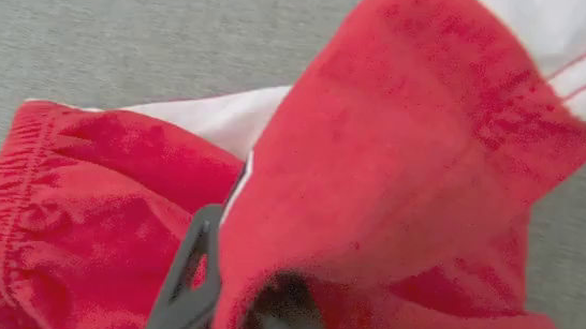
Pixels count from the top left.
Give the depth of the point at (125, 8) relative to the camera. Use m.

About 0.240 m

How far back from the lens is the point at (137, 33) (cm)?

About 23.1 cm

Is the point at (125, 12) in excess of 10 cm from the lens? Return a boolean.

True

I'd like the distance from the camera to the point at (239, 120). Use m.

About 0.191 m

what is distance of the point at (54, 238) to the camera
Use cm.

About 16.2 cm

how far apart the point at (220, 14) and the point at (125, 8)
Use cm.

About 5.0 cm

